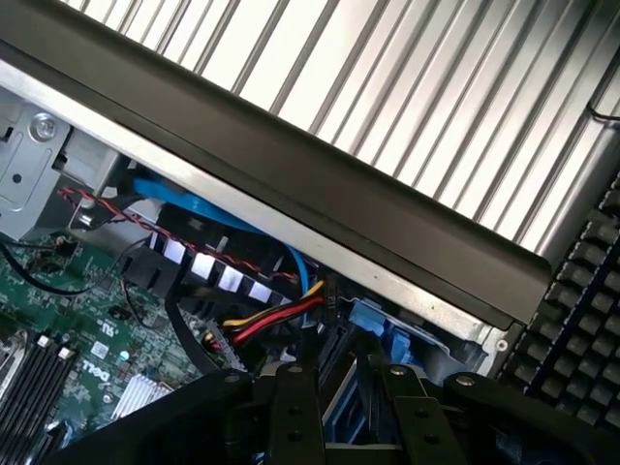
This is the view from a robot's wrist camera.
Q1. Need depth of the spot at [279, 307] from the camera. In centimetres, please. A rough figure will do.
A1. around 15 cm

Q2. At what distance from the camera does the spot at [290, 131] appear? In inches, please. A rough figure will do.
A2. around 7 in

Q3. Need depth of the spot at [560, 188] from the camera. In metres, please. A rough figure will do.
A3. around 0.33 m

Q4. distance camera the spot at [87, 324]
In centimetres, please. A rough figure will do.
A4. around 33 cm

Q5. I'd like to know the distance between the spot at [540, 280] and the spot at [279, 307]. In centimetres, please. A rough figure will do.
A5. around 11 cm

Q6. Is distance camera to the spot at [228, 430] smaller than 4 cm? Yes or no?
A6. no

